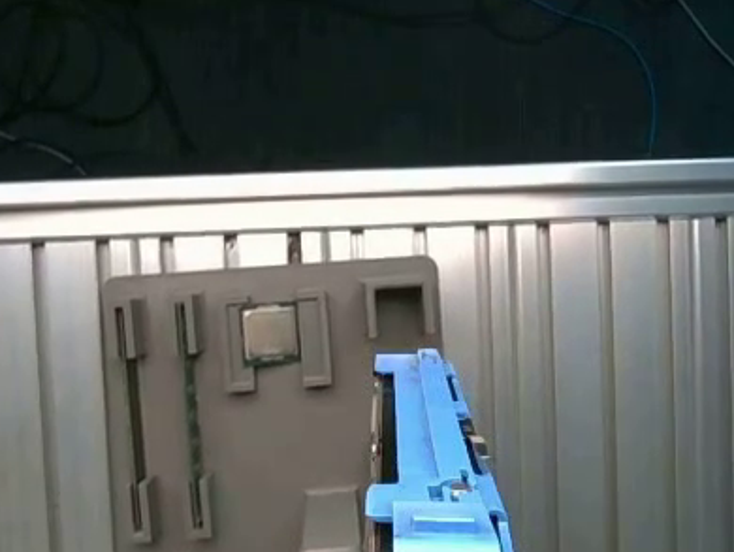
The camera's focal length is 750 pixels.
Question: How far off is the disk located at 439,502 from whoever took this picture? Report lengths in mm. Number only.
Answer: 125

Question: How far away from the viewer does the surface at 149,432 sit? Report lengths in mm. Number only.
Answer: 461

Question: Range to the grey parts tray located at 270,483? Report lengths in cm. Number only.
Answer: 46.2

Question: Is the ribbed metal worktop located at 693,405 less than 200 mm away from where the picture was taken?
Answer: No

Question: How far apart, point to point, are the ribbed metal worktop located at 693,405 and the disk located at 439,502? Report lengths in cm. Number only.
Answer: 41.1

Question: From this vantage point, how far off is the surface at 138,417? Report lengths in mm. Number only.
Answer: 460

